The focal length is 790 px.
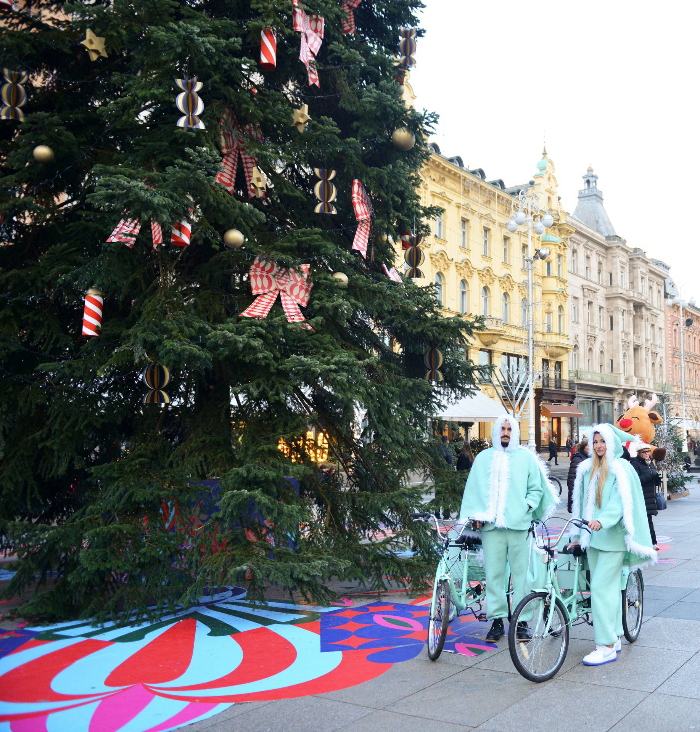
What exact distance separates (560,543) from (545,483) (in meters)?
4.90

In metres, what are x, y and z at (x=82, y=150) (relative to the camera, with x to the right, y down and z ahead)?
(-2.83, -2.28, 8.30)

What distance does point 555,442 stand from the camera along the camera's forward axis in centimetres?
4425

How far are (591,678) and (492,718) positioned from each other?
1.11 metres

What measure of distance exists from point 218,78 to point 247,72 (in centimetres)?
102

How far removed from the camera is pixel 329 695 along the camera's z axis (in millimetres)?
5164

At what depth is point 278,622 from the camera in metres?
7.16

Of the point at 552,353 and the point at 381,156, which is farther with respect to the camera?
the point at 552,353

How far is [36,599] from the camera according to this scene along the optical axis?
7113mm

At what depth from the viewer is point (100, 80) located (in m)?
8.80

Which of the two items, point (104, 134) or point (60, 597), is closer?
point (60, 597)

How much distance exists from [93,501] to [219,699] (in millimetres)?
3384

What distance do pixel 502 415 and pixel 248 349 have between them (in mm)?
2528

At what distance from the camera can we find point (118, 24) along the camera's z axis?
8.10 metres

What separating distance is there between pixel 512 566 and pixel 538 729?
1781mm

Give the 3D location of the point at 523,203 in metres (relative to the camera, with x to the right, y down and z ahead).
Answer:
(8.34, -7.84, 37.88)

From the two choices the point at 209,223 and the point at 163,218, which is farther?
the point at 209,223

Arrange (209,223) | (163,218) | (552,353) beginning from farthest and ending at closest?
(552,353) > (209,223) > (163,218)

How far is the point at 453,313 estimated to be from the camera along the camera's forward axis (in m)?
40.6

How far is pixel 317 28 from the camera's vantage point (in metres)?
8.80

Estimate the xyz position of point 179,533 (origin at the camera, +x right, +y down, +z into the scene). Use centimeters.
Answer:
(-161, 158, 741)

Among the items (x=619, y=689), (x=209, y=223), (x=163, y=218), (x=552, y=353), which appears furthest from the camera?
(x=552, y=353)

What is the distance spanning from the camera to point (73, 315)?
8633 mm
